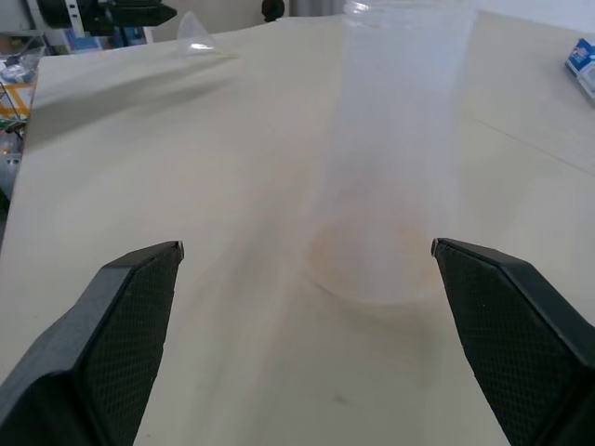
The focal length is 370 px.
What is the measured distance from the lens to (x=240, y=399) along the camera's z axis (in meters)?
0.16

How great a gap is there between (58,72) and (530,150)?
2.065 ft

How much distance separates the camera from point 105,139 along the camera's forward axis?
1.228 ft

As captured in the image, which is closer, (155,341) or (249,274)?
(155,341)

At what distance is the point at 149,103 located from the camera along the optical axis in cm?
43.9

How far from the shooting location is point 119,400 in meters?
0.06

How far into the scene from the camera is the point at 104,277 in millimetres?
71

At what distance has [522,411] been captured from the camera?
6.5cm

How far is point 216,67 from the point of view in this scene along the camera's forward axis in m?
0.53

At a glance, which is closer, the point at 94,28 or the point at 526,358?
the point at 526,358

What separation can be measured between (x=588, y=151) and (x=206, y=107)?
38.1 cm

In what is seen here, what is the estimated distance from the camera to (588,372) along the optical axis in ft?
0.17

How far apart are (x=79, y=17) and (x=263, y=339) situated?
38.8 centimetres

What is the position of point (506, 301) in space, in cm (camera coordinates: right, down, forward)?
(4.1, 1.5, 6.9)

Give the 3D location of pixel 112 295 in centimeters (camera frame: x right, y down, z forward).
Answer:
(-3.3, 1.3, 6.6)

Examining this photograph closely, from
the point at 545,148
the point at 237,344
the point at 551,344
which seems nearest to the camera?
the point at 551,344

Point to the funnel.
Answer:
(193, 34)
